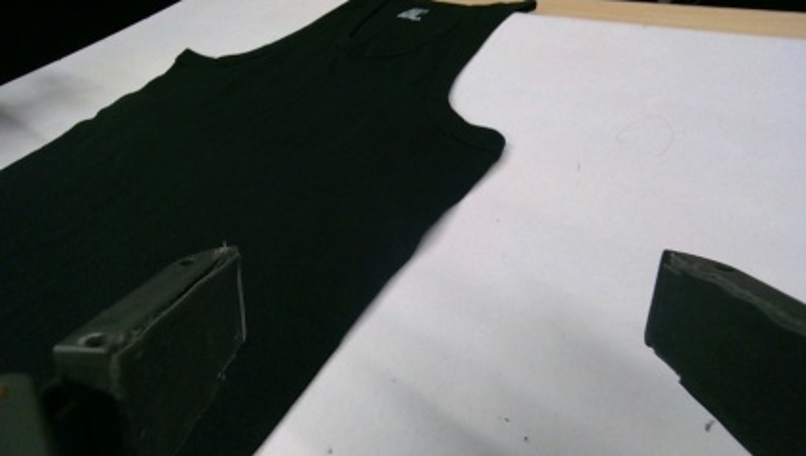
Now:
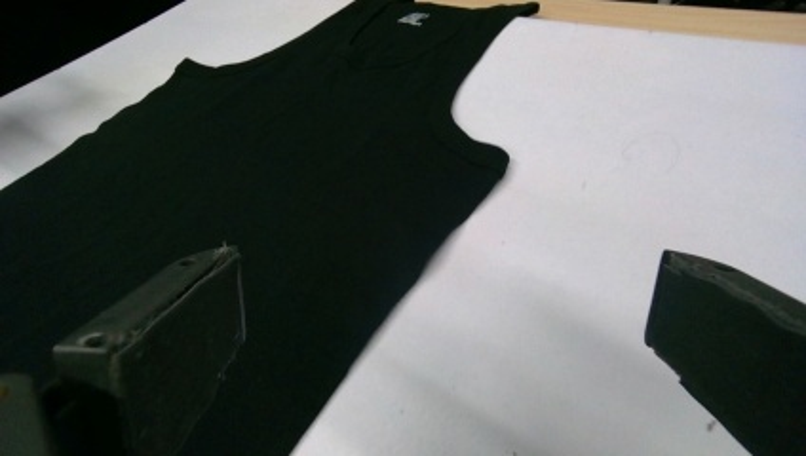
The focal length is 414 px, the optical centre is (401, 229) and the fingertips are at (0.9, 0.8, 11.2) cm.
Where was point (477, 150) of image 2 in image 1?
[474, 134]
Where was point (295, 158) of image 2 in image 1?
[293, 142]
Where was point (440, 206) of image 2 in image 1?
[435, 185]
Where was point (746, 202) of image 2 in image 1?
[741, 183]
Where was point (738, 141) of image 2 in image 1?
[733, 126]
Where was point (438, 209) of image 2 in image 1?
[433, 189]
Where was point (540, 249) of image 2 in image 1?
[535, 227]
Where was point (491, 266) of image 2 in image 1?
[486, 243]
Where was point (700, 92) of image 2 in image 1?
[695, 80]
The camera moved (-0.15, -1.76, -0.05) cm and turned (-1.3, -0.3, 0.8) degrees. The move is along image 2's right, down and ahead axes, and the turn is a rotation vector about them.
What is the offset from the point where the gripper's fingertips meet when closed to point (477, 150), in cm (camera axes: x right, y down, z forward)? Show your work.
In image 1: (474, 134)
Lens distortion: small
With the camera's turn undone = (474, 134) rotated by (1.3, 0.3, -0.8) degrees = (475, 123)
Shift in y = 123 - 150 = -27 px
Pixels from centre = 123 - 229 = -106 px
Depth = (focal length × move down - pixels from centre × move ahead) / shift = (414 × (-1.76) - (-106) × (-0.05)) / (-27) = (-728.64 - 5.3) / (-27) = -733.94 / (-27) = 27.2 cm
Right of the camera = (x - centre x) × depth / focal length = (477 - 401) × 27.2 / 414 = 5.0 cm
Down from the camera = (y - centre y) × depth / focal length = (150 - 229) × 27.2 / 414 = -5.2 cm
Offset = (right, down, depth) - fingertips = (5.0, -5.2, 27.2) - (0.9, 0.8, 11.2) = (4.1, -6.0, 16.0) cm
Would closing now pinch that exact spot? no
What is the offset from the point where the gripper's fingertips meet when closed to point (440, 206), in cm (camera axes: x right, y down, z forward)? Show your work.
In image 1: (435, 185)
Lens distortion: small
With the camera's turn undone = (435, 185) rotated by (1.3, 0.3, -0.8) degrees = (437, 175)
Shift in y = 175 - 206 = -31 px
Pixels from centre = 175 - 229 = -54 px
Depth = (focal length × move down - pixels from centre × move ahead) / shift = (414 × (-1.76) - (-54) × (-0.05)) / (-31) = (-728.64 - 2.7) / (-31) = -731.34 / (-31) = 23.6 cm
Right of the camera = (x - centre x) × depth / focal length = (440 - 401) × 23.6 / 414 = 2.2 cm
Down from the camera = (y - centre y) × depth / focal length = (206 - 229) × 23.6 / 414 = -1.3 cm
Offset = (right, down, depth) - fingertips = (2.2, -1.3, 23.6) - (0.9, 0.8, 11.2) = (1.3, -2.1, 12.4) cm
Would closing now pinch that exact spot? no
